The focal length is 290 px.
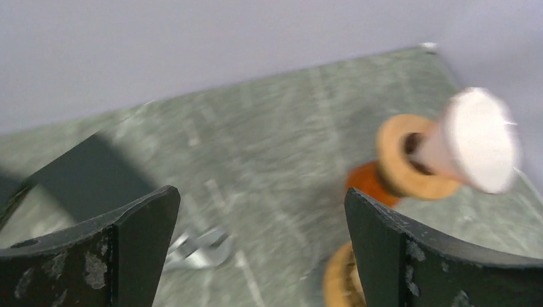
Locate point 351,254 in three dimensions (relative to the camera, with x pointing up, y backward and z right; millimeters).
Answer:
(-115, -326, 91)

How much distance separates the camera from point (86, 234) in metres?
0.082

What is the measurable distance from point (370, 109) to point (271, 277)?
0.372 metres

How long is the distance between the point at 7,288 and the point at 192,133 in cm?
42.1

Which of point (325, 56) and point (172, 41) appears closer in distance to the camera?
point (172, 41)

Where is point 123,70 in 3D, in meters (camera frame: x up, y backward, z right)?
(0.114, -0.396, -0.202)

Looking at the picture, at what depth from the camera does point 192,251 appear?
0.376 metres

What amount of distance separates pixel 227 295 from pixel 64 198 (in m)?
0.239

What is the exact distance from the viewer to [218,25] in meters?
0.405

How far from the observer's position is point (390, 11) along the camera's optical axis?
0.548m

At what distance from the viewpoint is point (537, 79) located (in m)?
0.576

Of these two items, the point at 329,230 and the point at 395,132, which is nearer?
the point at 395,132

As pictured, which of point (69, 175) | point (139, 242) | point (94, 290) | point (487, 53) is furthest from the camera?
point (487, 53)

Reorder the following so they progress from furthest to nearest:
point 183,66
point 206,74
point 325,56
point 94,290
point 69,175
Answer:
point 325,56 > point 206,74 > point 183,66 > point 69,175 > point 94,290

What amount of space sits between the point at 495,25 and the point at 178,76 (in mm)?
661

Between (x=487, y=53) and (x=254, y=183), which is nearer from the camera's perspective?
(x=254, y=183)

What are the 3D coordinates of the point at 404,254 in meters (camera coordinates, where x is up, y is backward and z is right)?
(-0.029, -0.082, 0.038)

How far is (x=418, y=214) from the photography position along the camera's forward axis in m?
0.496

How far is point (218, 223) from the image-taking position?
0.413 meters

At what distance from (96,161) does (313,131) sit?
34.2cm

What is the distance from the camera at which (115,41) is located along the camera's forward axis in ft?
1.165

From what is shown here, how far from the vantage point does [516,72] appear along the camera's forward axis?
0.605 m

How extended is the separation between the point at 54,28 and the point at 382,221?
37.8cm
